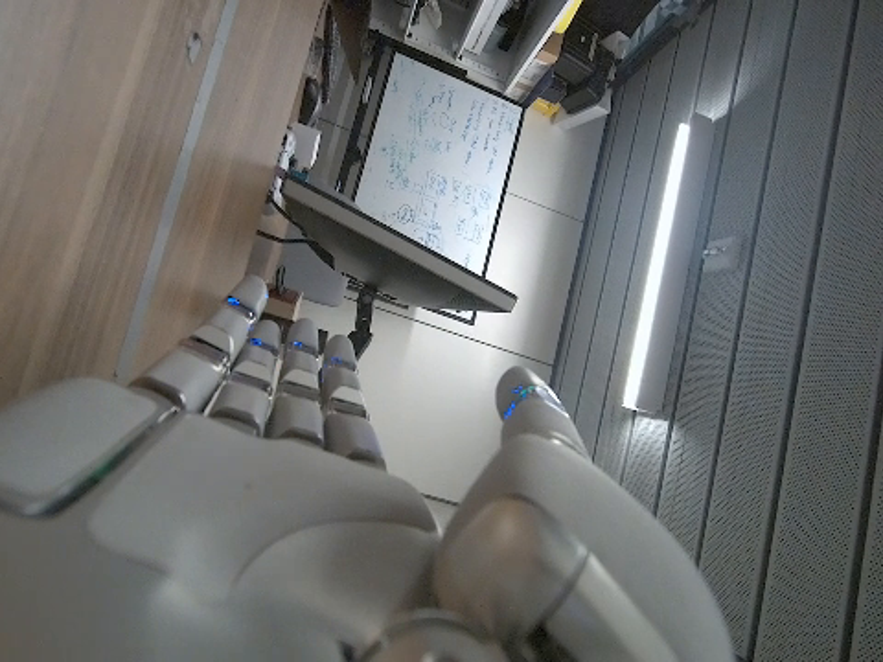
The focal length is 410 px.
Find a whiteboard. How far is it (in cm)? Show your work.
Location: (446, 125)
Opposite edges: (370, 144), (505, 181)
Apparent span = sqrt((505 - 370)**2 + (181 - 144)**2) = 140 px
Physical span ~ 73.0 cm
Distance from the camera = focal length * physical span / apparent span = 410 * 73.0 / 140 = 213.8 cm
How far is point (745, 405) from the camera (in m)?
1.376
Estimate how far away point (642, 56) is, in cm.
224.7
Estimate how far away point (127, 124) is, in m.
0.197
